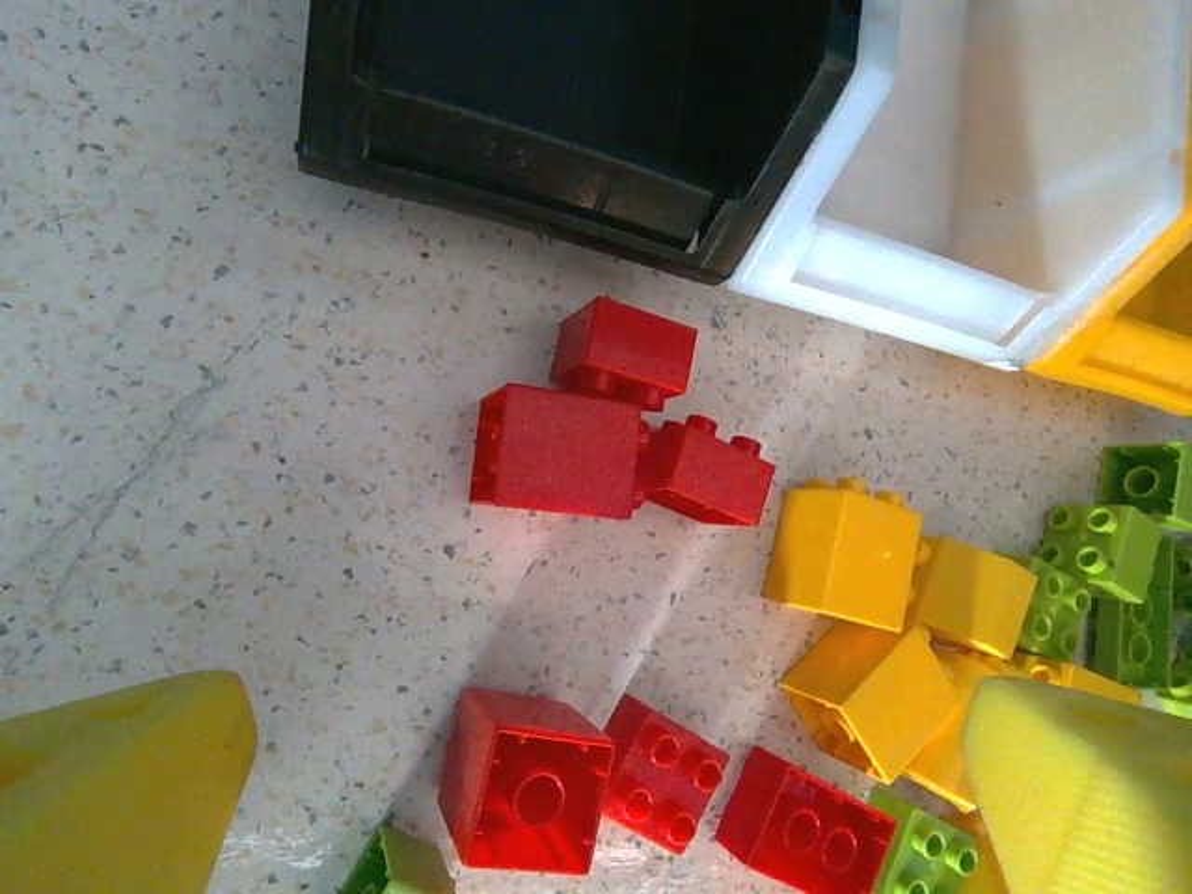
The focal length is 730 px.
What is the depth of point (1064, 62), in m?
0.248
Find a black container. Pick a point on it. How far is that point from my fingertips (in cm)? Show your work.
Where the fingertips would meet: at (605, 712), depth: about 9.3 cm
Black container: at (636, 129), depth: about 23.4 cm
Forward = object depth - fingertip depth = 23.4 - 9.3 = 14.1 cm
Right of the fingertips: about 1.2 cm
Down from the fingertips: about -13.7 cm
Total distance = sqrt(forward^2 + right^2 + down^2) = sqrt(14.1^2 + 1.2^2 + (-13.7)^2) = 19.7 cm
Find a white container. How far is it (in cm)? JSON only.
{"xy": [1015, 168], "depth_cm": 25.8}
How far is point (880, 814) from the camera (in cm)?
22.7
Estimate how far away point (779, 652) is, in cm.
24.5
